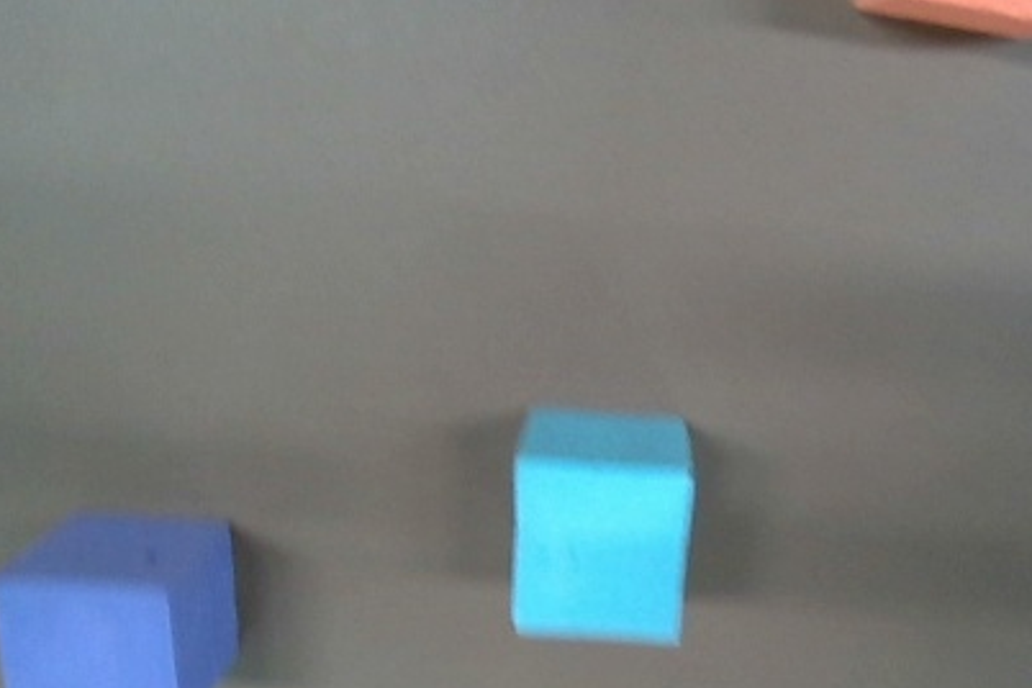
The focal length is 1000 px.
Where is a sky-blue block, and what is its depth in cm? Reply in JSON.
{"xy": [604, 476], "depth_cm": 32.9}
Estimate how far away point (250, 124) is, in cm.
34.5
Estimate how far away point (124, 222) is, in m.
0.356
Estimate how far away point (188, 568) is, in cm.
36.1
